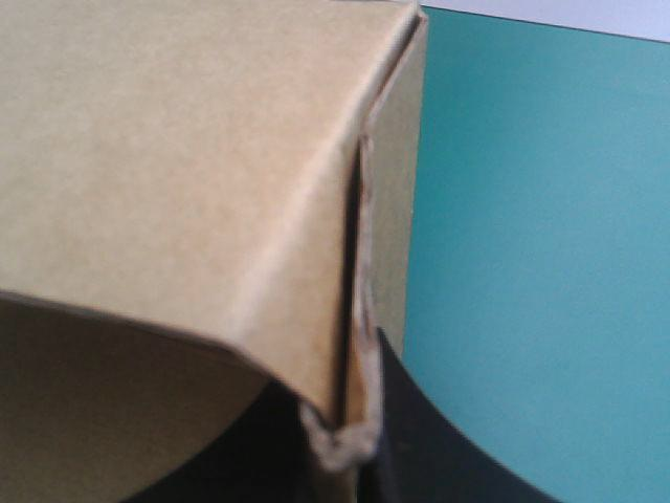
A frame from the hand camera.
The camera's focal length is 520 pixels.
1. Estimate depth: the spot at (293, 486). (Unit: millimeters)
62 millimeters, roughly.
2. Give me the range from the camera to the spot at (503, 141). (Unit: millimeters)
It's roughly 319 millimeters from the lens.
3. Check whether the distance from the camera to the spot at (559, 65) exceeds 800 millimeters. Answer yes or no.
No
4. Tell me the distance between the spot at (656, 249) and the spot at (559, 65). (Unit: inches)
My estimate is 5.8 inches.
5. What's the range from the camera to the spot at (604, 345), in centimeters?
It's roughly 24.0 centimeters from the lens.
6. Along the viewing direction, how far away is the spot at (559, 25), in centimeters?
Its depth is about 37.1 centimeters.
